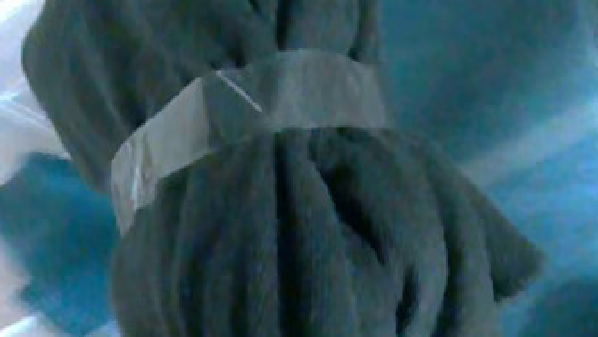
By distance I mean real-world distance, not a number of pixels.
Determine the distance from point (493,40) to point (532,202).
6.6 cm
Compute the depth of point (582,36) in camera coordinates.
21.8 cm
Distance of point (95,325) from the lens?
28.2 cm
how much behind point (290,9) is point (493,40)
12.4 cm
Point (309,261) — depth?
7.5 cm
